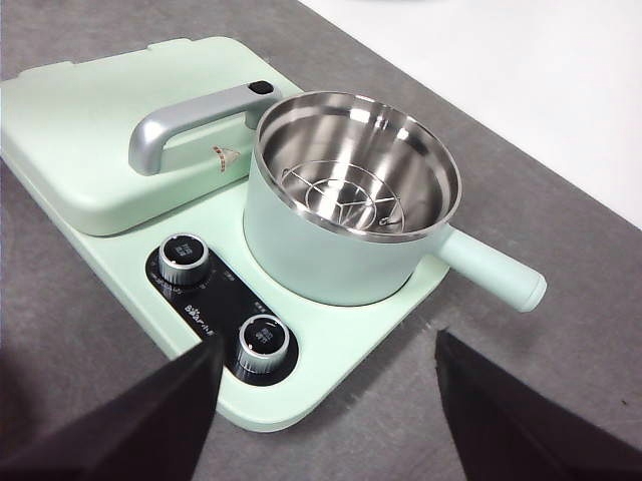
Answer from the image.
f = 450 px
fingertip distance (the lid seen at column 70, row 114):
330 mm
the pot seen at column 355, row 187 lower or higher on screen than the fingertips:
higher
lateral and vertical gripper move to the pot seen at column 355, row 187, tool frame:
right 22 mm / down 23 mm
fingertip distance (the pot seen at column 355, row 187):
260 mm
